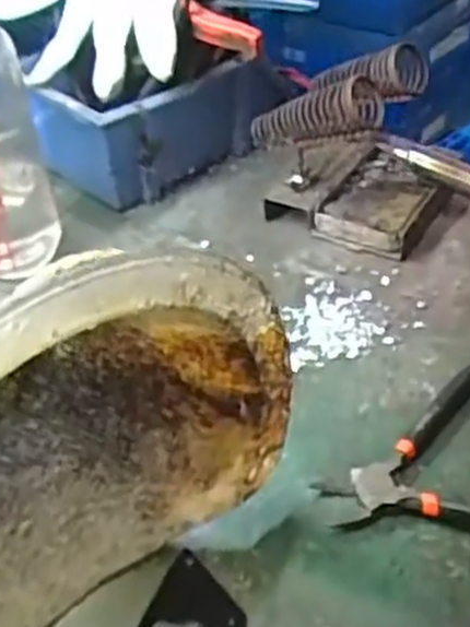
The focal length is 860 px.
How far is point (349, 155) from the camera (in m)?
0.515
